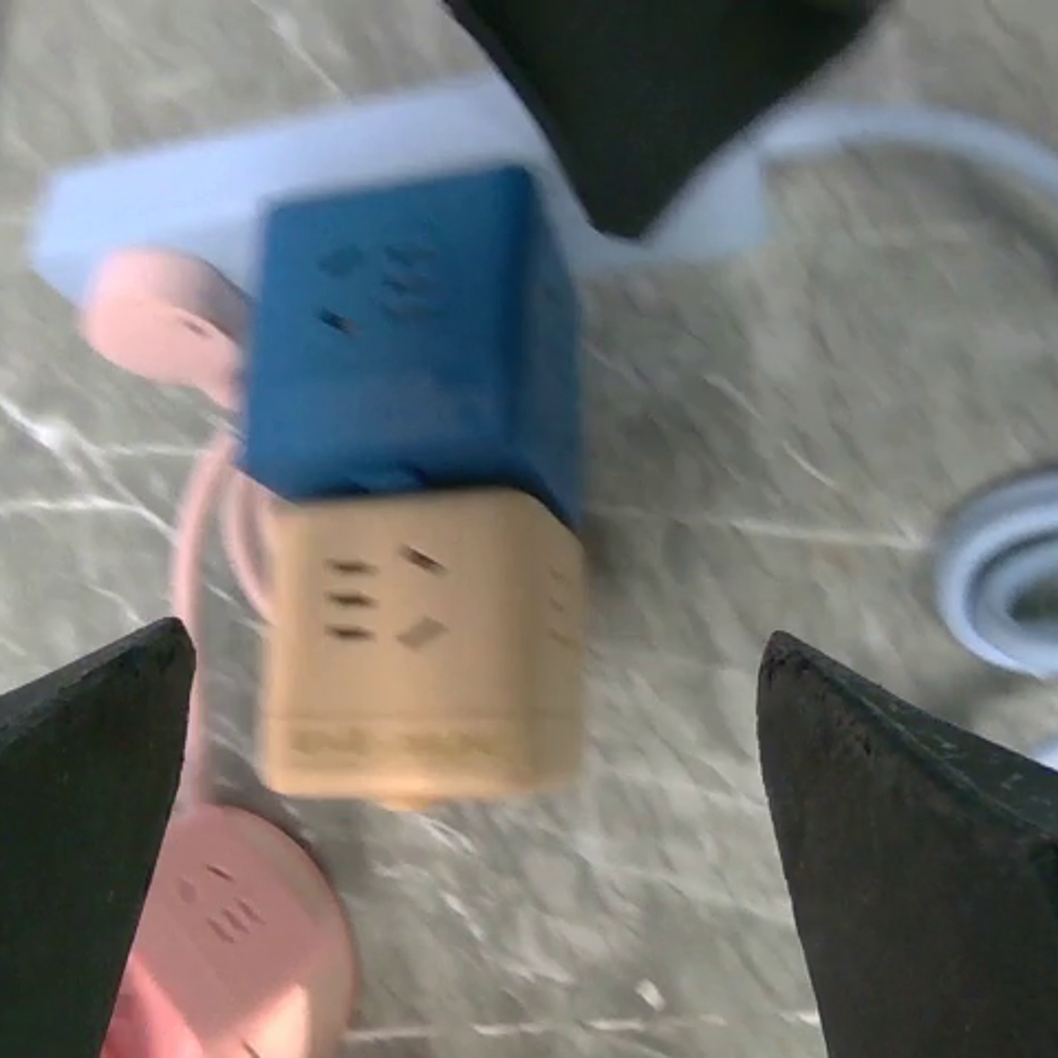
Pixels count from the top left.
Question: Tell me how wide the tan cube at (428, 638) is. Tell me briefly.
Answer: Measured across, the tan cube at (428, 638) comes to 6.3 centimetres.

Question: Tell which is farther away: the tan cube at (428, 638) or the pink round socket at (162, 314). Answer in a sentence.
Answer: When the tan cube at (428, 638) and the pink round socket at (162, 314) are compared by camera distance, the farther is the pink round socket.

